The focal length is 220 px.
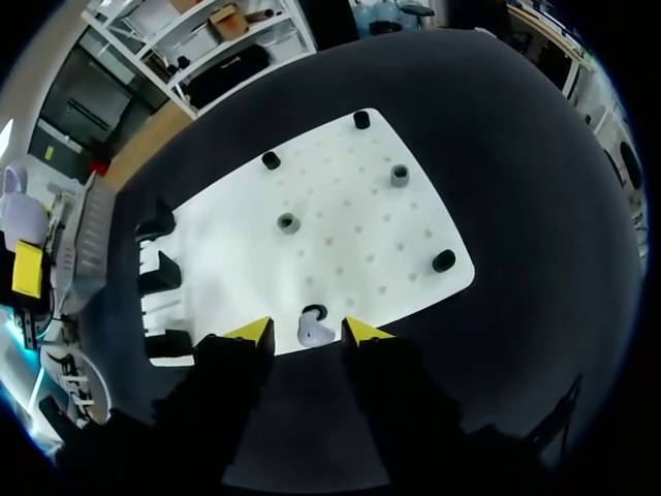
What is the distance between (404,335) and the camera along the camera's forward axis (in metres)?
0.113

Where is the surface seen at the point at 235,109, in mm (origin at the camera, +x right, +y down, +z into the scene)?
(-106, -175, 237)

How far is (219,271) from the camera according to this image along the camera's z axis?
15.9 cm

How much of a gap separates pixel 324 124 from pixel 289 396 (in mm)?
214

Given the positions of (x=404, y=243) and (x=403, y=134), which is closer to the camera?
(x=404, y=243)

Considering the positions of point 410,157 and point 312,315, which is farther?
point 410,157

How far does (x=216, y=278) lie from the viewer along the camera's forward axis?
0.517ft

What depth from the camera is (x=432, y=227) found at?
0.400 ft

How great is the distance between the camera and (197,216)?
185 mm

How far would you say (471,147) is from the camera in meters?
0.131

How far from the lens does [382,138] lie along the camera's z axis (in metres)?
0.150

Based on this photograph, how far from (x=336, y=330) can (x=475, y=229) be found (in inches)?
4.36

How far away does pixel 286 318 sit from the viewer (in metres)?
0.133

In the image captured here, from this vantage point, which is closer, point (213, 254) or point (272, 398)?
point (272, 398)

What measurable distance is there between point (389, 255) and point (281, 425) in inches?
5.64

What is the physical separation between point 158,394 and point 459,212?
1.101 feet

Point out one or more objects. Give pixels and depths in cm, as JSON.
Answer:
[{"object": "small pale earbud", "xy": [313, 328], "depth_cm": 9.6}, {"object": "board", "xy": [351, 248], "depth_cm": 13.4}]

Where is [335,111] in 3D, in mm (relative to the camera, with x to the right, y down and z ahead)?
(18, -123, 180)
